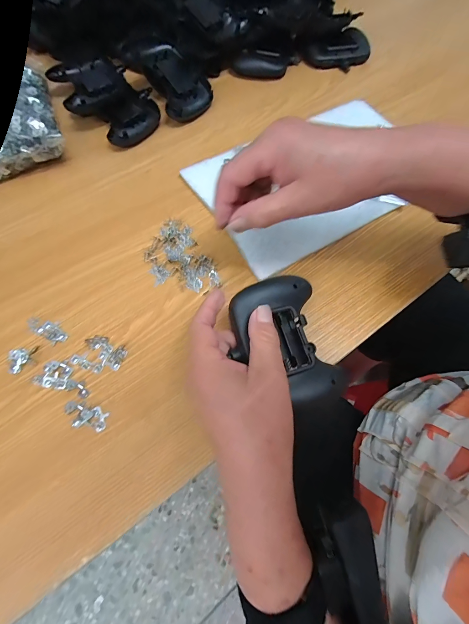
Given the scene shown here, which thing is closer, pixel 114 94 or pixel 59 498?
pixel 59 498

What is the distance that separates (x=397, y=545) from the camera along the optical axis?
9.85 inches

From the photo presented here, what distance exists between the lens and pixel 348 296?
0.32 m

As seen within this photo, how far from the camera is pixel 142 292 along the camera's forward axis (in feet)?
1.03

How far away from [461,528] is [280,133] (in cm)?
29.0

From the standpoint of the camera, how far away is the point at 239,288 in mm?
314

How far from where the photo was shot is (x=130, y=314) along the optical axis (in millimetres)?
302

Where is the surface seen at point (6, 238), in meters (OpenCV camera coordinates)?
(-0.265, -0.086, 0.336)

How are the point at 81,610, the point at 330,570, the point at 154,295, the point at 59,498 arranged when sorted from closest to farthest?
the point at 330,570
the point at 59,498
the point at 154,295
the point at 81,610

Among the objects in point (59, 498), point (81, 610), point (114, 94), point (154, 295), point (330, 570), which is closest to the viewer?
point (330, 570)

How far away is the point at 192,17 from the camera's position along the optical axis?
0.43 metres

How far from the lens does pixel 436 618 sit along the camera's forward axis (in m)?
0.18

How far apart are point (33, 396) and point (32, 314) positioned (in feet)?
0.28

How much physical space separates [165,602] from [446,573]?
0.99 metres

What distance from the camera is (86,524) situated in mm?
232

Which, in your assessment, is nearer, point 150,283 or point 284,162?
point 284,162

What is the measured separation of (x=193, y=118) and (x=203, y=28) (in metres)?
0.14

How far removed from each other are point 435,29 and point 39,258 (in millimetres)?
831

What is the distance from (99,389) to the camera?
26.9 cm

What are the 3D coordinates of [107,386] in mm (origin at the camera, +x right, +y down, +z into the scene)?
(-119, 71, 271)

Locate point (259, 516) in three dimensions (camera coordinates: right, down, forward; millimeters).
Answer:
(15, 126, 178)

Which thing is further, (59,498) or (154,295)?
(154,295)

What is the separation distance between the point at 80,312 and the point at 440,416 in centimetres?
37.9
